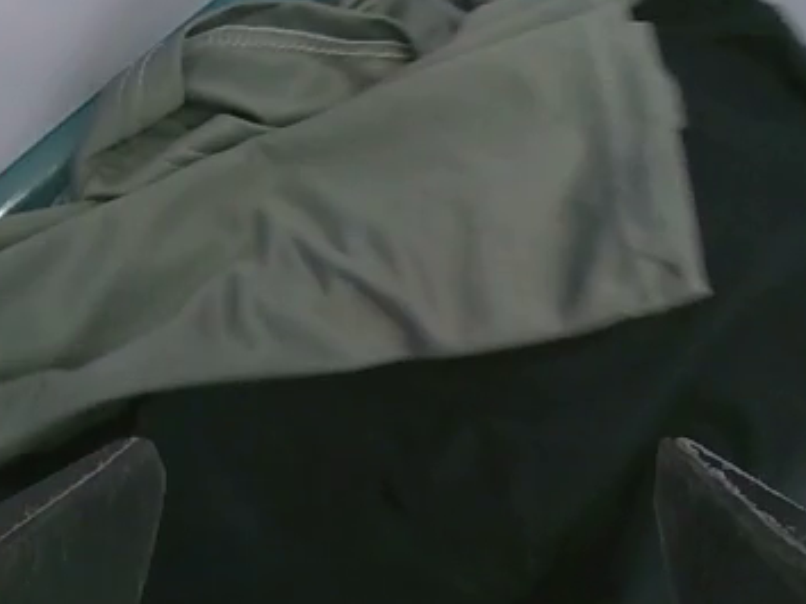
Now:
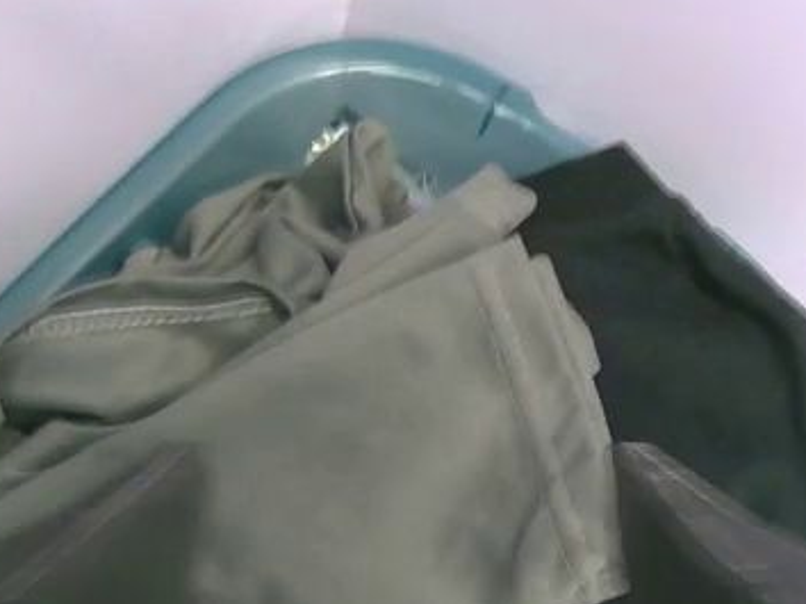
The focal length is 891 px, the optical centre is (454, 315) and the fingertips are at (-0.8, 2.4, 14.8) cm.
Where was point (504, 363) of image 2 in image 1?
[600, 105]
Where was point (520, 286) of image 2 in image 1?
[620, 43]
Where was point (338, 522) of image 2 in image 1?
[448, 219]
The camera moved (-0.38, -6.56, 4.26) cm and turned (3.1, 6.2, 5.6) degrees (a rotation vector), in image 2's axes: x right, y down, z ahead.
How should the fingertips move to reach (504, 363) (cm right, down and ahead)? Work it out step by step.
Same point in image 1: (600, 105)
Lens distortion: small
With the camera's turn undone = (600, 105) rotated by (-3.1, -6.2, -5.6) degrees = (483, 149)
Shift in y = 149 - 363 = -214 px
Pixels from centre = 149 - 315 = -166 px
Depth = (focal length * move down - pixels from centre * move ahead) / shift = (891 * (-6.56) - (-166) * 4.26) / (-214) = (-5844.96 - (-707.16)) / (-214) = -5137.8 / (-214) = 24.0 cm
Right of the camera = (x - centre x) * depth / focal length = (504 - 454) * 24.0 / 891 = 1.3 cm
Down from the camera = (y - centre y) * depth / focal length = (363 - 315) * 24.0 / 891 = 1.3 cm
Offset = (right, down, depth) - fingertips = (1.3, 1.3, 24.0) - (-0.8, 2.4, 14.8) = (2.1, -1.1, 9.2) cm
Would the fingertips close on that exact spot? no
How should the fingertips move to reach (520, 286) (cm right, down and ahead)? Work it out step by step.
Same point in image 1: (620, 43)
Lens distortion: small
With the camera's turn undone = (620, 43) rotated by (-3.1, -6.2, -5.6) degrees = (496, 88)
Shift in y = 88 - 286 = -198 px
Pixels from centre = 88 - 315 = -227 px
Depth = (focal length * move down - pixels from centre * move ahead) / shift = (891 * (-6.56) - (-227) * 4.26) / (-198) = (-5844.96 - (-967.02)) / (-198) = -4877.94 / (-198) = 24.6 cm
Right of the camera = (x - centre x) * depth / focal length = (520 - 454) * 24.6 / 891 = 1.8 cm
Down from the camera = (y - centre y) * depth / focal length = (286 - 315) * 24.6 / 891 = -0.8 cm
Offset = (right, down, depth) - fingertips = (1.8, -0.8, 24.6) - (-0.8, 2.4, 14.8) = (2.6, -3.2, 9.8) cm
Would the fingertips close on that exact spot? no
